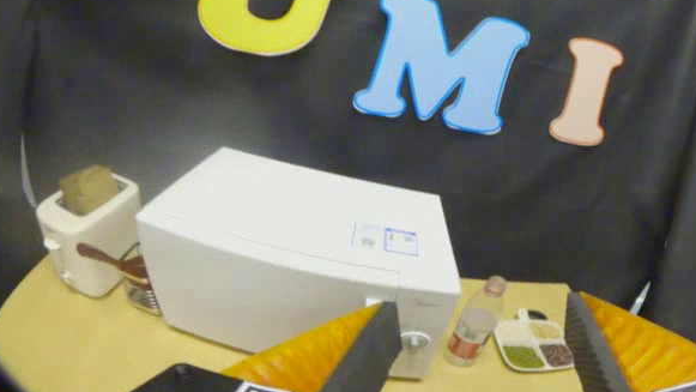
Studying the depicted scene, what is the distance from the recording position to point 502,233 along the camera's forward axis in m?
1.00

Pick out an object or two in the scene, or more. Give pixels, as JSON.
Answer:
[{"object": "small white toaster", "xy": [89, 233]}]

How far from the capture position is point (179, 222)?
0.47 metres

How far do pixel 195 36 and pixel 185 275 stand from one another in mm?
584

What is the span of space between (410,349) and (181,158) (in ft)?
2.33

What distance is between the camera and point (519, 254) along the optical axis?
1022 millimetres

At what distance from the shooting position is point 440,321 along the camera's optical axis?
0.47m

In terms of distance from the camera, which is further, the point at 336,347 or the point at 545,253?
the point at 545,253

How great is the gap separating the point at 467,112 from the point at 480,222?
34.4 cm

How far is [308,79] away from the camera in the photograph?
0.84 metres

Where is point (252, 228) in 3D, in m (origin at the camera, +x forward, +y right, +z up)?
(0.504, -0.130, -0.051)

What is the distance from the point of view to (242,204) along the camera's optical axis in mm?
556

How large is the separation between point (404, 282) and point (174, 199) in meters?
0.34

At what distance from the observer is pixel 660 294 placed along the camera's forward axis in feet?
2.62

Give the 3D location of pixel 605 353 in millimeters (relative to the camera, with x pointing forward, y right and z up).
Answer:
(90, 71, -60)

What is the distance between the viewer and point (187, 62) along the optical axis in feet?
2.59

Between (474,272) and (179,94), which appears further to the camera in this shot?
(474,272)
